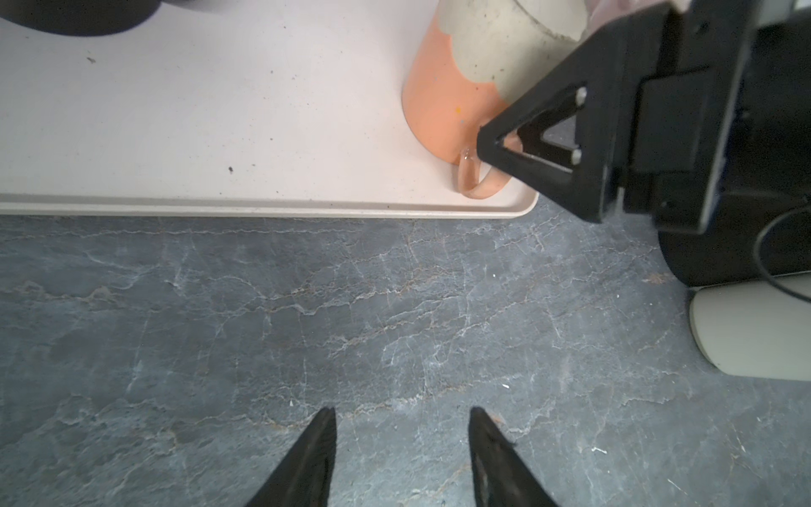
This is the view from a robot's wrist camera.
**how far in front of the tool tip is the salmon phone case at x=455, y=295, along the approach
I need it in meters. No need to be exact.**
No salmon phone case visible

**Should the end effector go left or right so it's aligned with the tray at x=263, y=210?**
Left

